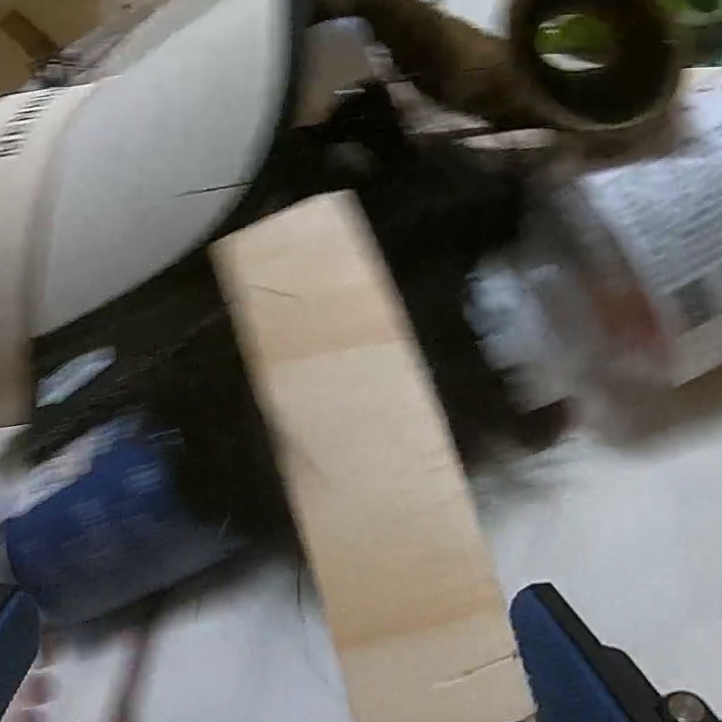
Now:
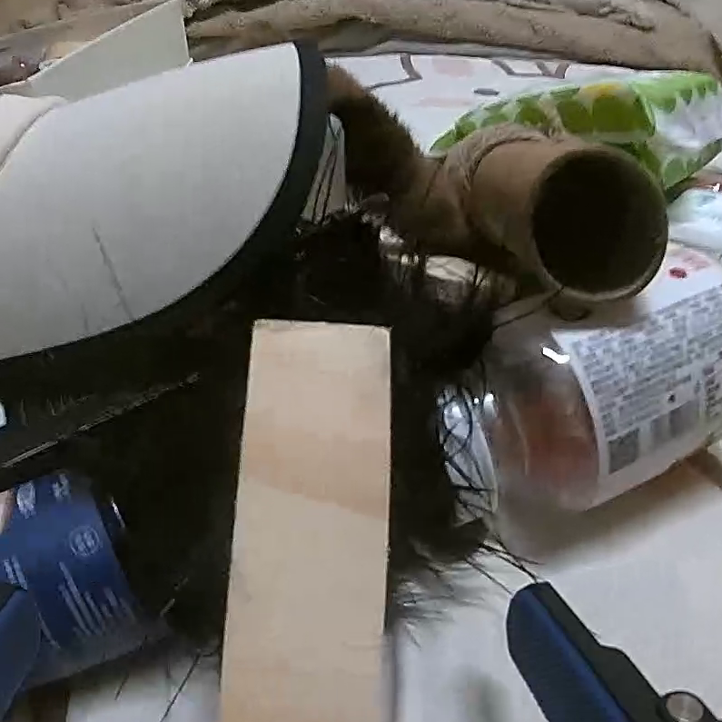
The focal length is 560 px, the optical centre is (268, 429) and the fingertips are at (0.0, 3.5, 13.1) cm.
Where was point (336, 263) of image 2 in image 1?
[378, 159]
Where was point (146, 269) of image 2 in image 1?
[184, 207]
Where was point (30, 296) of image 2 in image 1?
[99, 253]
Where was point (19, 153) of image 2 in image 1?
[75, 134]
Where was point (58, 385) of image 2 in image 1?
[156, 317]
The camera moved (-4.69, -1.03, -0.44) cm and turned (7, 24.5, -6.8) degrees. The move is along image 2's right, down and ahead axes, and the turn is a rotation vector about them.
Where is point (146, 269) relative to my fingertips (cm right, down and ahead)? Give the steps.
Same point in image 1: (184, 207)
Lens distortion: significant, but it mostly cancels in the depth
With the camera's turn undone = (184, 207) rotated by (-7, -24.5, 6.8) degrees = (-56, 230)
Disparity in x = -56 − 146 = -202 px
Pixels from centre = -56 − 268 = -324 px
Depth = (focal length × move right − pixels from centre × move ahead) ÷ disparity = (560 × (-4.69) − (-324) × (-0.44)) ÷ (-202) = (-2626.4 − 142.56) ÷ (-202) = -2768.96 ÷ (-202) = 13.7 cm
Right of the camera ≈ -3.1 cm
Down from the camera ≈ -4.1 cm
Offset = (right, down, depth) − fingertips = (-3.1, -4.1, 13.7) − (0.0, 3.5, 13.1) = (-3.1, -7.6, 0.6) cm
Between the fingers? no
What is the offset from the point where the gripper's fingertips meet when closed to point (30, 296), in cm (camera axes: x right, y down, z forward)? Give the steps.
Same point in image 1: (99, 253)
Lens distortion: significant, but it mostly cancels in the depth
With the camera's turn undone = (99, 253) rotated by (-7, -24.5, 6.8) degrees = (-183, 253)
Disparity in x = -183 − 30 = -213 px
Pixels from centre = -183 − 268 = -451 px
Depth = (focal length × move right − pixels from centre × move ahead) ÷ disparity = (560 × (-4.69) − (-451) × (-0.44)) ÷ (-213) = (-2626.4 − 198.44) ÷ (-213) = -2824.84 ÷ (-213) = 13.3 cm
Right of the camera ≈ -6.2 cm
Down from the camera ≈ -3.5 cm
Offset = (right, down, depth) − fingertips = (-6.2, -3.5, 13.3) − (0.0, 3.5, 13.1) = (-6.2, -7.0, 0.2) cm
Between the fingers? no
